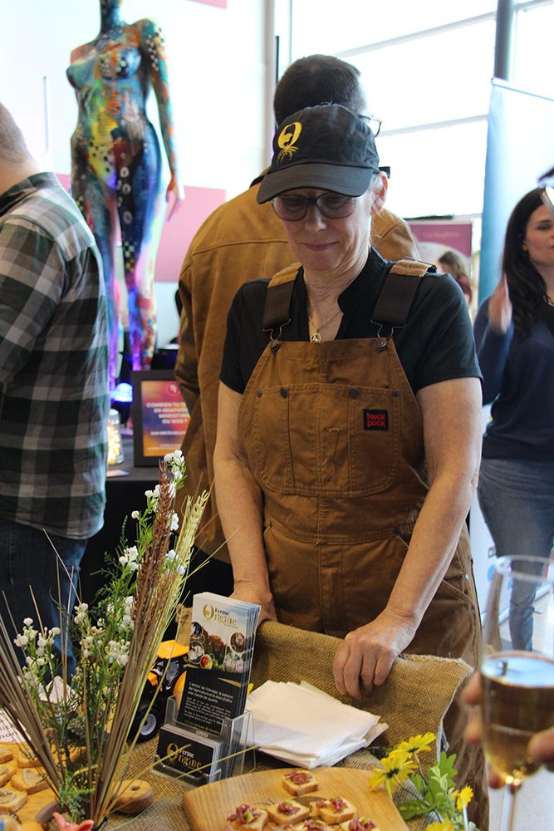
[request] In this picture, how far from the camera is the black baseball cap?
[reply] around 2.15 m
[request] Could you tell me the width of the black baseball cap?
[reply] around 0.20 m
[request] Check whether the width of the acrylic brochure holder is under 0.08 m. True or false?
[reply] false
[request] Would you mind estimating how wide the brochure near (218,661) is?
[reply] around 0.09 m
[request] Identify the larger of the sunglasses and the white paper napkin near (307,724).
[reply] the white paper napkin
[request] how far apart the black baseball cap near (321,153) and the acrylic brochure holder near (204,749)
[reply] around 0.98 m
